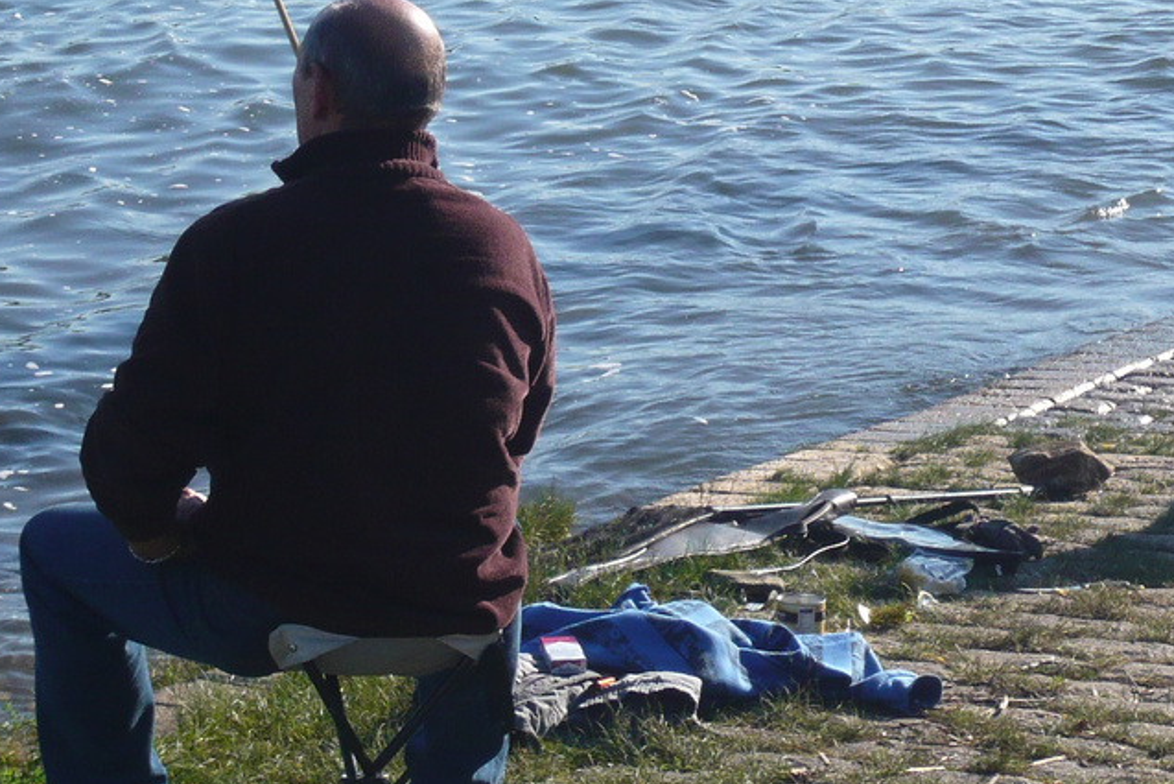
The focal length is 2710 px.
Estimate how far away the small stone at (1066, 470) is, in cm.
731.2
